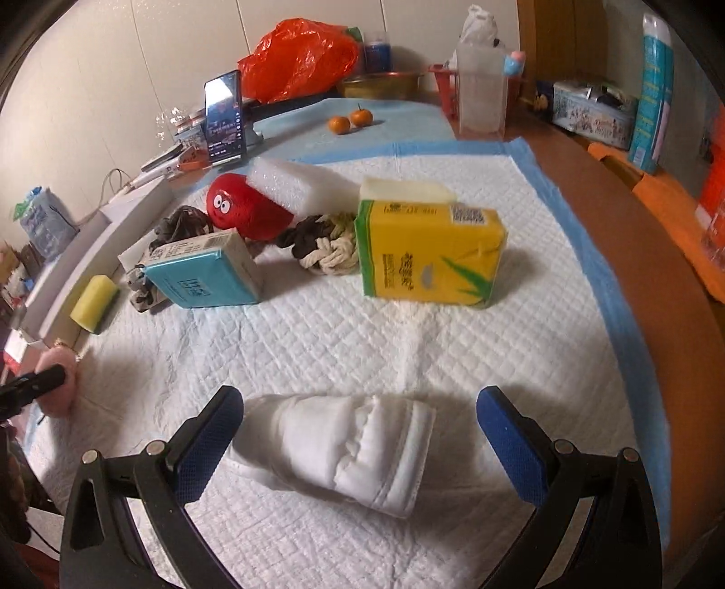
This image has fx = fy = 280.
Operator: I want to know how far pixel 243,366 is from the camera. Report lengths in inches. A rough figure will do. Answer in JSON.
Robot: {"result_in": 6}
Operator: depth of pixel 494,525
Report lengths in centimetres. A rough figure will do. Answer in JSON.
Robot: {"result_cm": 8}
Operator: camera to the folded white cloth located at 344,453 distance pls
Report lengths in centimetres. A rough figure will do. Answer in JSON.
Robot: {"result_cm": 9}
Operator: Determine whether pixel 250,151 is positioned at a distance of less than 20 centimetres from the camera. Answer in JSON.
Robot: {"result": false}
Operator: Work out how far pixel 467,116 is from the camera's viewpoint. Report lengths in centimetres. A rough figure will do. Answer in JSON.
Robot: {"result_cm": 32}
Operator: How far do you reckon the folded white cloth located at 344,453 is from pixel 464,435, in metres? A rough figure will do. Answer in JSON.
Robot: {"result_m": 0.06}
